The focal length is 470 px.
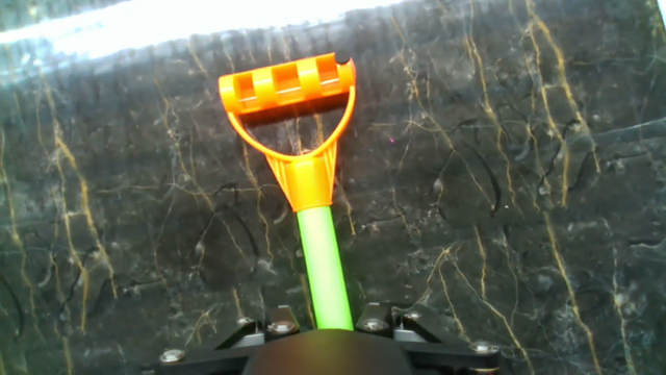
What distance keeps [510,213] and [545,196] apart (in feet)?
0.07

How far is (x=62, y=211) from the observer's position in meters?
0.28

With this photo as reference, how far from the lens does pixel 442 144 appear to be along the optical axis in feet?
0.91

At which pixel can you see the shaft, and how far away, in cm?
[325, 273], 22.2 cm

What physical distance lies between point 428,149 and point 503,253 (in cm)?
7.4

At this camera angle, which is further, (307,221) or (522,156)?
(522,156)

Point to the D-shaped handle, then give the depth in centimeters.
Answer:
[286, 89], 26.9 centimeters

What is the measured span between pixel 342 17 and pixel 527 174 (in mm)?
143

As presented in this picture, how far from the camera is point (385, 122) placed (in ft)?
0.92

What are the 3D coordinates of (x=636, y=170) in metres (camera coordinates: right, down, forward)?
(0.173, -0.007, 0.273)

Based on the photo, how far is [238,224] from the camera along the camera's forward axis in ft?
0.92

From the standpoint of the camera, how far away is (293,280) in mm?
277

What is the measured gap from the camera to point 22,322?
28.1 cm

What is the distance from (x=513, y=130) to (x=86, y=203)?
0.26 metres

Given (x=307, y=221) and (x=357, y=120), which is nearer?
(x=307, y=221)

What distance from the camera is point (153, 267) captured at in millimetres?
280

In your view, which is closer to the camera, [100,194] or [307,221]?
[307,221]

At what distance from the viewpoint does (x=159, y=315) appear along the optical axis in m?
0.28

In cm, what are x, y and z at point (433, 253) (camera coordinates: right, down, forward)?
(5.7, 4.1, 27.5)
